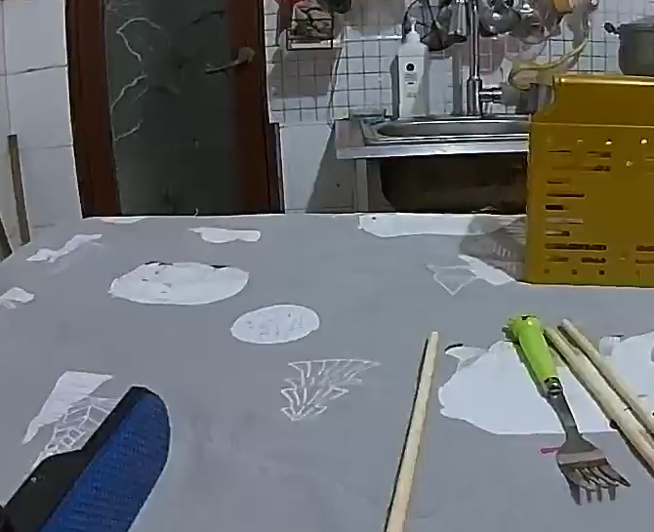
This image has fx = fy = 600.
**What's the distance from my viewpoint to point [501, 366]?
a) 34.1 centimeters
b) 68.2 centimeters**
a) 34.1 centimeters

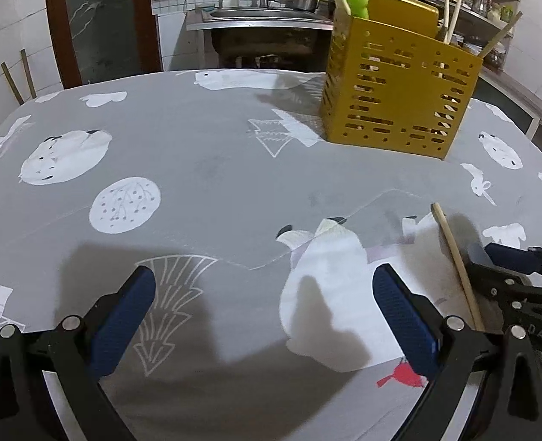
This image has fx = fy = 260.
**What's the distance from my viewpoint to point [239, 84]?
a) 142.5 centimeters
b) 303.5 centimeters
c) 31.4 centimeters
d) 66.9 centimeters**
c) 31.4 centimeters

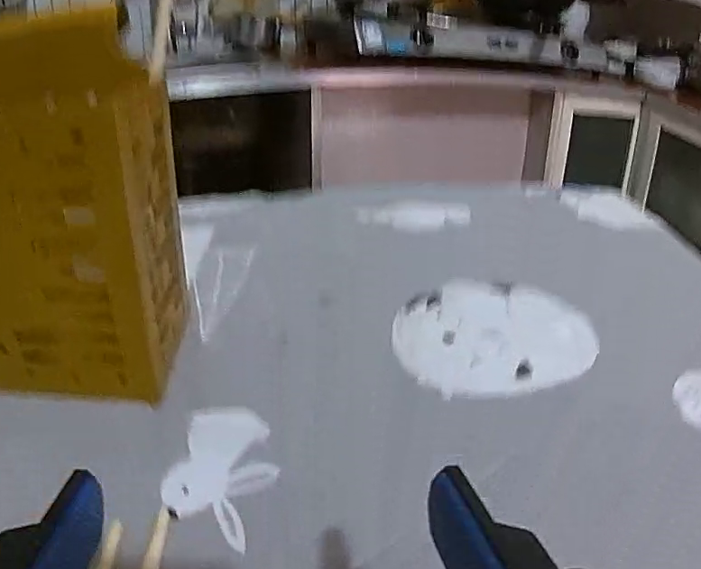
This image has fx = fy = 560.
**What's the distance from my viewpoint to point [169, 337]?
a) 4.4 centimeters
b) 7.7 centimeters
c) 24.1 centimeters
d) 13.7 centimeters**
c) 24.1 centimeters

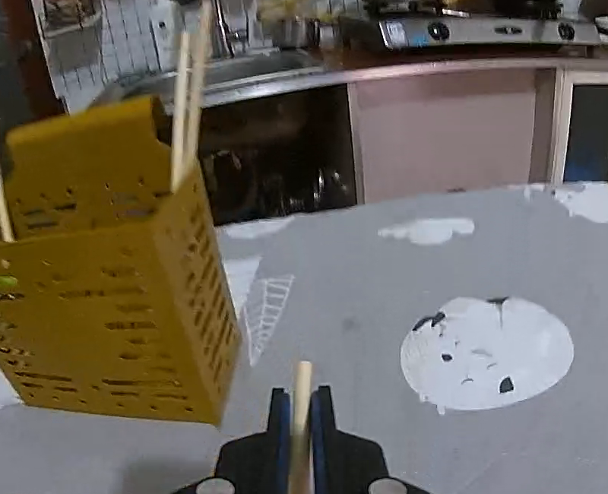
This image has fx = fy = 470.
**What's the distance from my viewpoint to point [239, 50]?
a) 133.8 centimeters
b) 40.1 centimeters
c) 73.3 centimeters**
a) 133.8 centimeters

